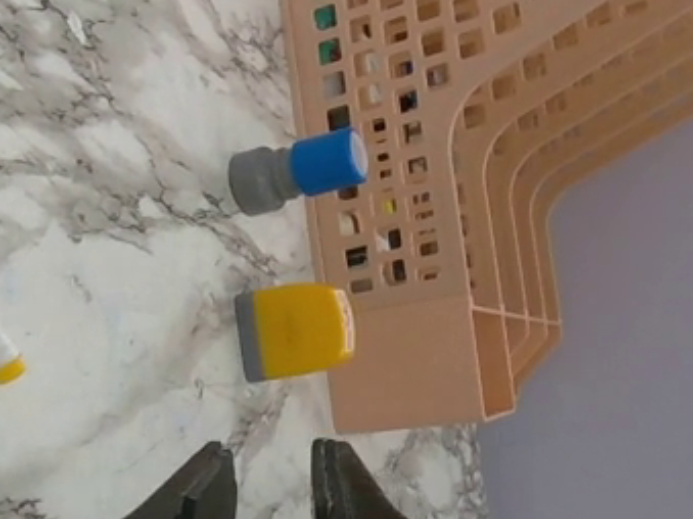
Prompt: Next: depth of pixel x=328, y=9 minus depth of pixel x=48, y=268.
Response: 22.4 cm

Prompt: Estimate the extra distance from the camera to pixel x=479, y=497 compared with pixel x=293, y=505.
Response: 32.0 cm

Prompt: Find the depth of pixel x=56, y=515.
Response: 25.0 cm

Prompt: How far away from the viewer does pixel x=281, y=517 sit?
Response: 38.3 cm

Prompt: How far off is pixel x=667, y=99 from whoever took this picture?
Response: 63.9 cm

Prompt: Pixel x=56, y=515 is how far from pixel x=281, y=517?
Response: 15.3 cm

